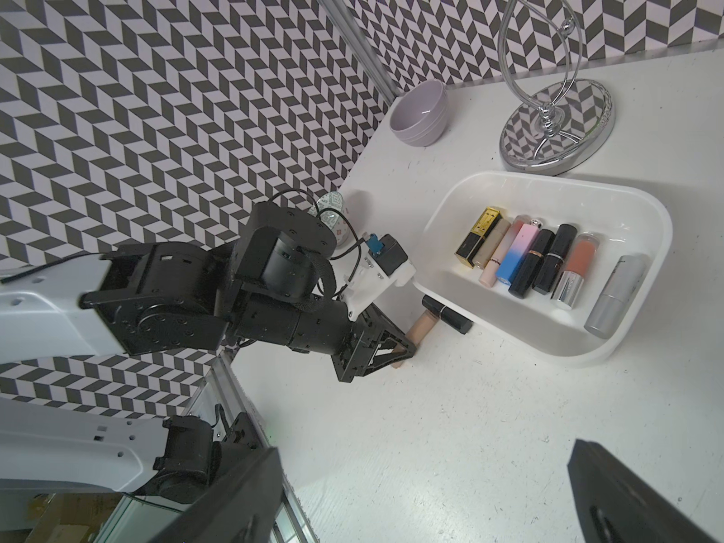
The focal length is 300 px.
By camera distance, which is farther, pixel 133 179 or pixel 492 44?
pixel 133 179

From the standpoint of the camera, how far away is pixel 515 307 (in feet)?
1.062

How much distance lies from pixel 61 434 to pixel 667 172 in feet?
2.217

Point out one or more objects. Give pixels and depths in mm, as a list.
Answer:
- storage box (560, 182): 287 mm
- pale pink tube (492, 268): 347 mm

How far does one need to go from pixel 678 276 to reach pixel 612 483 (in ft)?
0.964

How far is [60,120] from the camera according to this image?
527 millimetres

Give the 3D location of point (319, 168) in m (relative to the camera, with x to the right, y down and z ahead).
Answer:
(-0.093, -0.230, 0.762)

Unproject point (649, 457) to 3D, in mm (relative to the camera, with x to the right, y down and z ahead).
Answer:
(224, 136, 200)

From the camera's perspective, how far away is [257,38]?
0.625m

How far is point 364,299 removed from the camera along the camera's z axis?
0.332m

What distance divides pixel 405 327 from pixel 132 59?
0.575 metres

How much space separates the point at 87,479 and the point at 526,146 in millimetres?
632

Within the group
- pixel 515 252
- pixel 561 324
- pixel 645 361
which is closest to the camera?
pixel 645 361

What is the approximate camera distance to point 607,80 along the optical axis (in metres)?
0.383

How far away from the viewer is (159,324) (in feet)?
0.810

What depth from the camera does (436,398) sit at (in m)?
0.340

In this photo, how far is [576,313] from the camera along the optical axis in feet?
0.916

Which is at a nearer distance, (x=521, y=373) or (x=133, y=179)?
(x=521, y=373)
